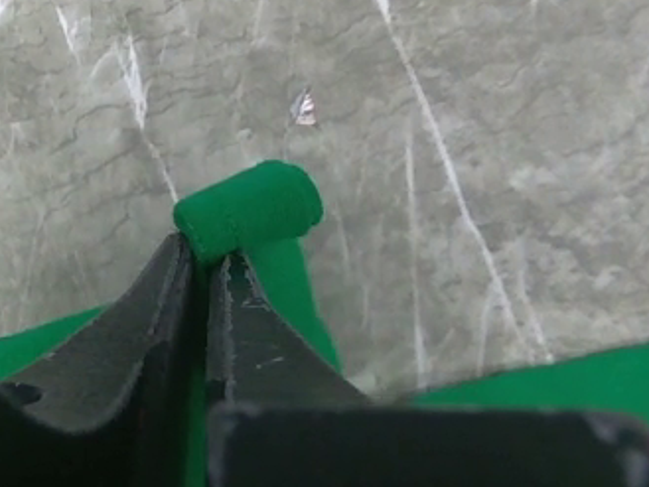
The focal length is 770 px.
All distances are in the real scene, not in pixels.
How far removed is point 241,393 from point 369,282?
0.191 metres

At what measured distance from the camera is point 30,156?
23.5cm

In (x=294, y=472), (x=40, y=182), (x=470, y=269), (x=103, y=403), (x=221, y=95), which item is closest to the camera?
(x=294, y=472)

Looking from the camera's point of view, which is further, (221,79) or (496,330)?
(496,330)

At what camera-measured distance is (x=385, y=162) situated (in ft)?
0.909

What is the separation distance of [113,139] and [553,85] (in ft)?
0.560

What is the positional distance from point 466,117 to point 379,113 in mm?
35

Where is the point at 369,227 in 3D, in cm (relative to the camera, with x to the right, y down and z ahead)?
(1.5, -0.6, 27.2)

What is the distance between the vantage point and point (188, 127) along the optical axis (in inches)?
10.00

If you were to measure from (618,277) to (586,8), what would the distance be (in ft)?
0.353

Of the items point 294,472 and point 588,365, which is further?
point 588,365

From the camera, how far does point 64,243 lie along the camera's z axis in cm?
23.6

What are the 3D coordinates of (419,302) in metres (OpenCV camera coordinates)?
(0.032, 0.020, 0.275)

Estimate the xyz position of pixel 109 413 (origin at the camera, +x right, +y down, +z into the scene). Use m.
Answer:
(-0.019, 0.015, 0.069)

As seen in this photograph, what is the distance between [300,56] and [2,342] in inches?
5.44

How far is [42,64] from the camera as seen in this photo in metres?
0.240

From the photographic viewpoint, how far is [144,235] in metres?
0.245

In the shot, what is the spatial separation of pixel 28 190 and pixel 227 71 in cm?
7.8

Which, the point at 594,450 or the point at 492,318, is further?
the point at 492,318

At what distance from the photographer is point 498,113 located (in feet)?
0.969

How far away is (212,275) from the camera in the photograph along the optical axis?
0.131 m

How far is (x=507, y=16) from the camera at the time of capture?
303 mm

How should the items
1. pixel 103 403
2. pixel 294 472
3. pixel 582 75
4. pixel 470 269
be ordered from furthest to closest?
pixel 582 75 > pixel 470 269 > pixel 103 403 > pixel 294 472
